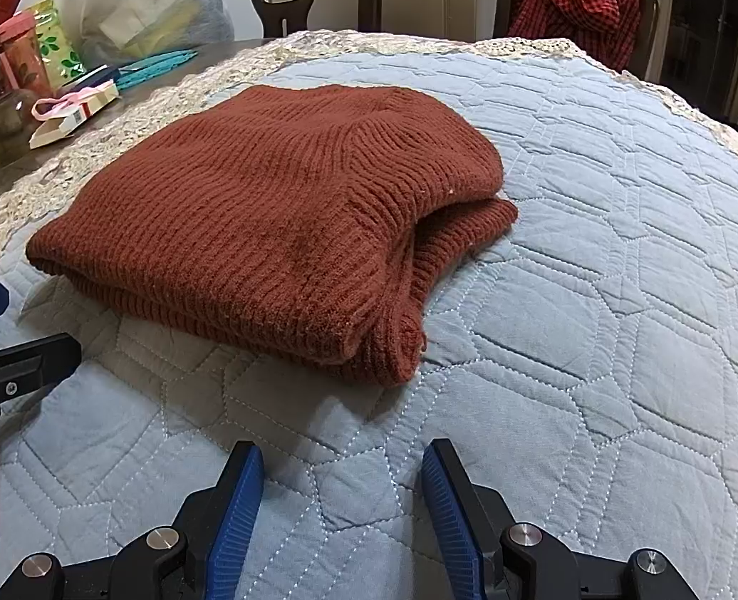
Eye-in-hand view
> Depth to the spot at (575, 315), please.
157 millimetres
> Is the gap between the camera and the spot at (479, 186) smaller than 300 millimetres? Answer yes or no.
yes
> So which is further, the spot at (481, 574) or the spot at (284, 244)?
the spot at (284, 244)
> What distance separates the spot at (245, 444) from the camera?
111 millimetres
